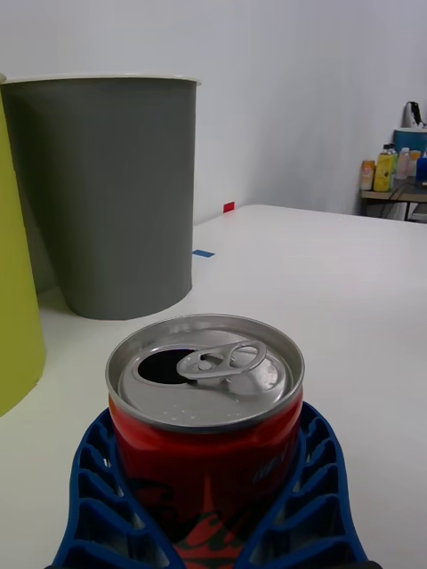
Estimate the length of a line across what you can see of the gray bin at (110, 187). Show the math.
Physical size ≈ 22.9 cm
Edge pixels: (99, 78), (99, 318)
Size in pixels = 318 - 78 = 240 px
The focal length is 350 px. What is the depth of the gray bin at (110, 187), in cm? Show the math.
Depth = focal length × physical size / size in pixels = 350 × 22.9 / 240 = 33.4 cm
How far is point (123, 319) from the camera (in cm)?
38.2
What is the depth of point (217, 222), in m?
0.703
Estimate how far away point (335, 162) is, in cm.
130.2
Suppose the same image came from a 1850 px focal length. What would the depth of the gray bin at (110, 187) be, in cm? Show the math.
Depth = focal length × physical size / size in pixels = 1850 × 22.9 / 240 = 176.5 cm
